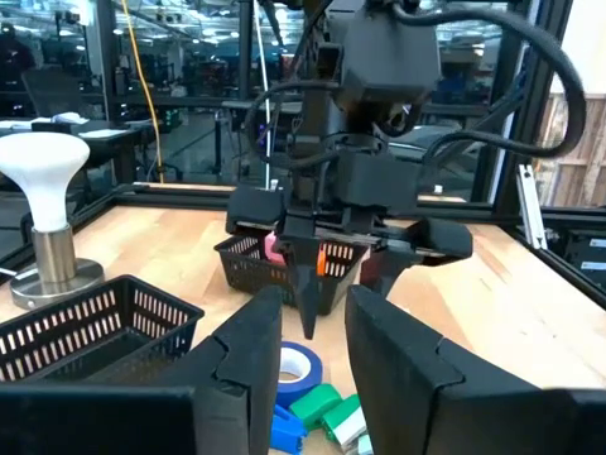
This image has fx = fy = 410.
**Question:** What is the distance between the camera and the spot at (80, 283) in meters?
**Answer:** 0.451

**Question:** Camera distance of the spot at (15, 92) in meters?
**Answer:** 3.163

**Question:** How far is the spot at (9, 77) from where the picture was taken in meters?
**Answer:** 3.139

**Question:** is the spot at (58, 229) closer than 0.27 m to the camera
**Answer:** no

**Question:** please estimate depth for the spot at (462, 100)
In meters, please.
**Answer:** 3.252

